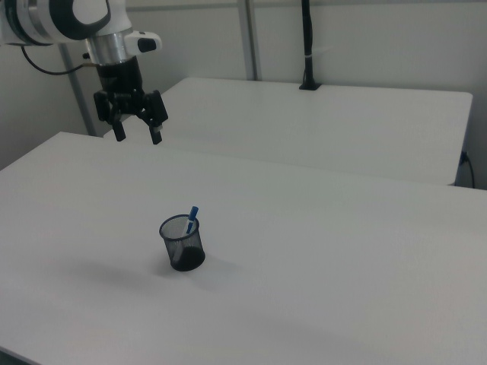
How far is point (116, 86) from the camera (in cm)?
83.6
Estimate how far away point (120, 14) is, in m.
0.795
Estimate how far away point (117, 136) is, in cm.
93.6
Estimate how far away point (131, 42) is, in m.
0.811
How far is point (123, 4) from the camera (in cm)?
79.9
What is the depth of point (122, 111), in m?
0.894
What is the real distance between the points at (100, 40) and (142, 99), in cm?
13.2
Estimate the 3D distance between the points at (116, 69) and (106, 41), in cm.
5.2
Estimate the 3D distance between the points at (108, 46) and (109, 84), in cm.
7.1
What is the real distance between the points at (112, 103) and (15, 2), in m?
0.241
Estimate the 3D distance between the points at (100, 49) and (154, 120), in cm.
15.6
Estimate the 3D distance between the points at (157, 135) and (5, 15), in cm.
31.6
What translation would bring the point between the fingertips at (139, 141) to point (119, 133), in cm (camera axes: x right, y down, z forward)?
-4.3, -1.6, 1.0
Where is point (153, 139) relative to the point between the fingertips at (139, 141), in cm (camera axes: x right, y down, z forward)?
3.4, 0.0, -3.4
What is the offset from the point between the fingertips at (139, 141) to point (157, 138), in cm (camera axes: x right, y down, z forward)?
4.2, -0.3, -3.5
